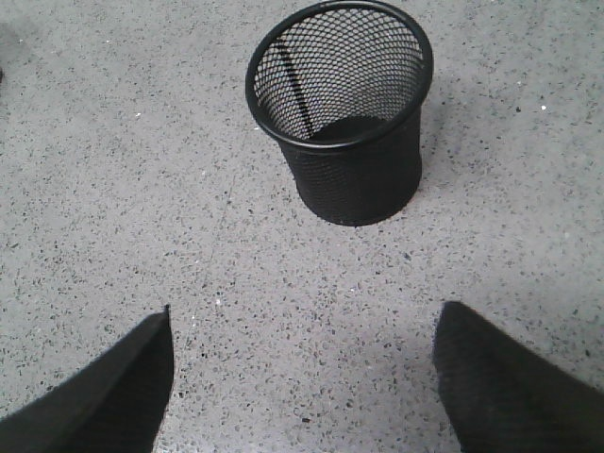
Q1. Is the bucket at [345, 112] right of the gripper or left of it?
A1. right

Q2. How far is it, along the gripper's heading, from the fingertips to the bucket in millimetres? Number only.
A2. 214

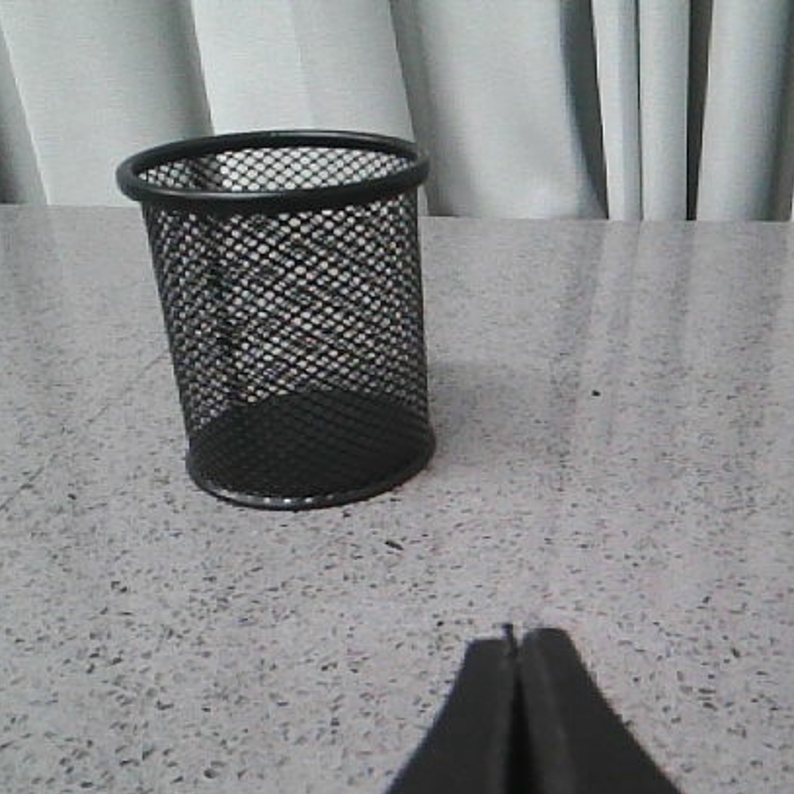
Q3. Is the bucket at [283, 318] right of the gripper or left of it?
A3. left

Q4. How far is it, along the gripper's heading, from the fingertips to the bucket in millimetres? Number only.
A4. 163

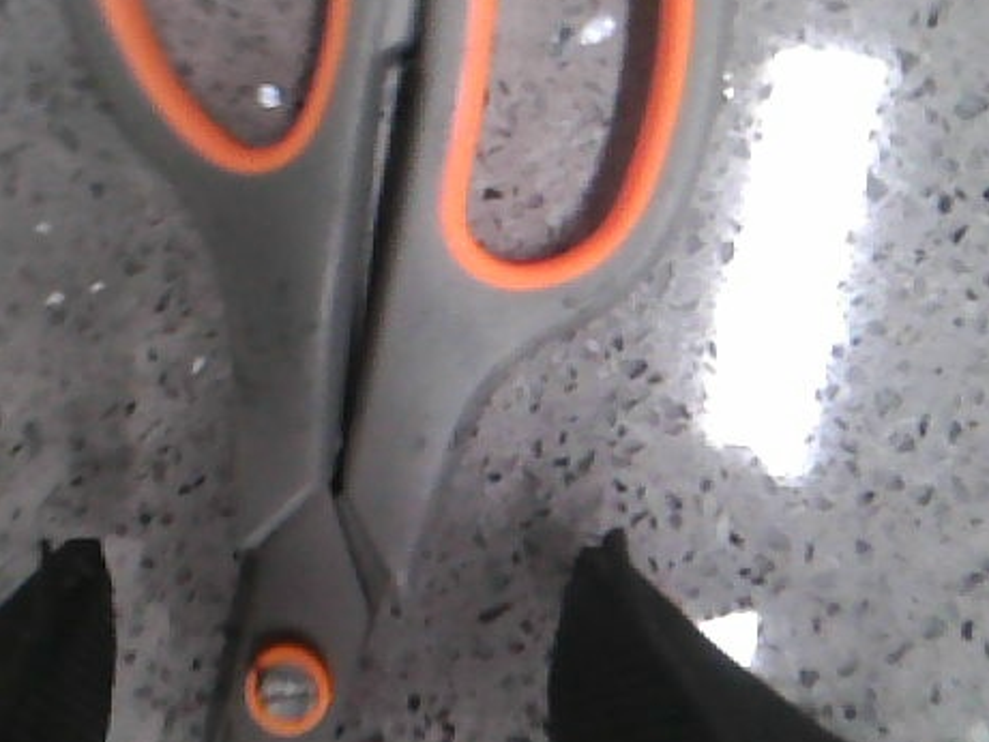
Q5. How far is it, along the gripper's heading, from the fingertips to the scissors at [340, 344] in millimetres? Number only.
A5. 16

